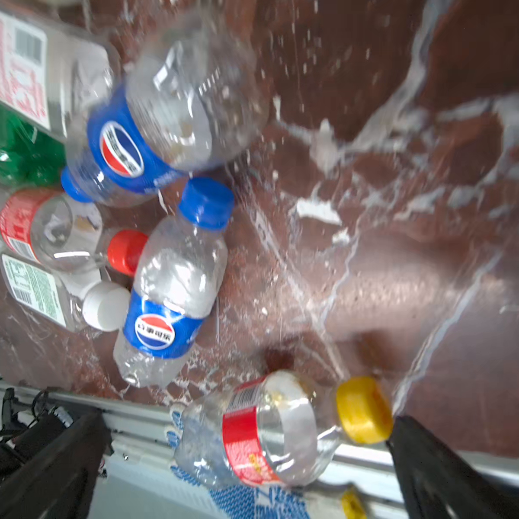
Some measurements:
If a robot that mixes up left and right were told to grab the one on the left in this view, which of the white cap located at <105, 303> or the yellow cap located at <365, 411> would it grab?
Answer:
the yellow cap
If the image were rotated by 180 degrees, would the white cap located at <105, 303> lie to the left or right of the yellow cap located at <365, 411>?
Answer:
right
Which side of the frame, right or left, holds the green bottle located at <16, 152>?
Answer:
left
